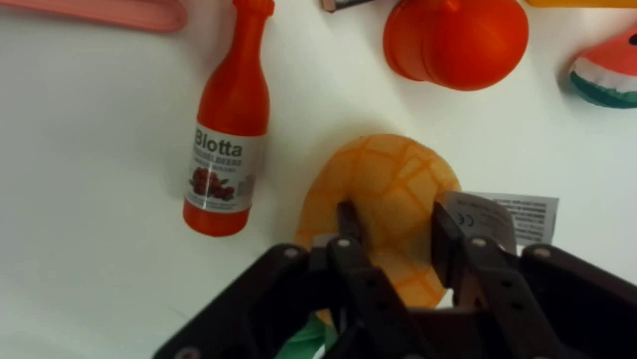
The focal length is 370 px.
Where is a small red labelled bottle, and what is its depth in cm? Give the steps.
Position in the image: (231, 134)
Endpoints: (197, 111), (268, 122)
Size in the image = sqrt((268 - 197)**2 + (122 - 111)**2) = 72 px
Real size ~ 3.1 cm
Depth = focal length * real size / size in the image = 370 * 3.1 / 72 = 15.9 cm
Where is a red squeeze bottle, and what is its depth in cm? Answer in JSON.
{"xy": [468, 45], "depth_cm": 14.0}
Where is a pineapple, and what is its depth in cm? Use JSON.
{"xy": [388, 184], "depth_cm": 15.5}
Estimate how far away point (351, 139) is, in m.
0.206
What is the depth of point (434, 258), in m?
0.159
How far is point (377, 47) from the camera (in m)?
0.188
